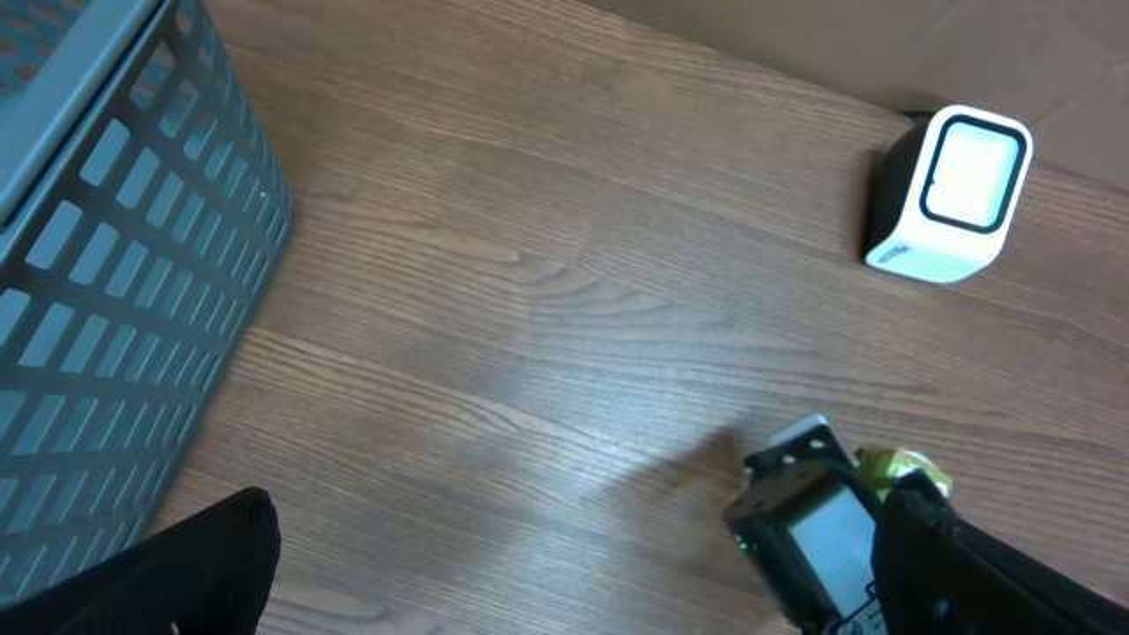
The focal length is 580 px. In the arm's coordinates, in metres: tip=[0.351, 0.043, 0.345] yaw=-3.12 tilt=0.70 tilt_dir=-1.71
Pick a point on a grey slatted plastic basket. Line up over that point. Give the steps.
Grey slatted plastic basket: pixel (147, 210)
Going straight down, the gripper lands at: (500, 471)
Error right in the image ≈ -0.168 m
Error up in the image ≈ 0.116 m
Image right, in the arm's axes = (cos(yaw), sin(yaw)) = (cos(-3.12), sin(-3.12)) = (-1.000, -0.022)
Image up, in the arm's axes = (-sin(yaw), cos(yaw)) = (0.022, -1.000)
Move = error right × image right + error up × image up = -0.168 × (-1.000, -0.022) + 0.116 × (0.022, -1.000) = (0.171, -0.112) m
Goal = tip + move = (0.351, 0.043) + (0.171, -0.112) = (0.522, -0.069) m
Length of the move = √(0.171² + (-0.112)²) = 0.204 m
Lined up already (within 0.02 m)? 0.204 ≥ 0.02, so no
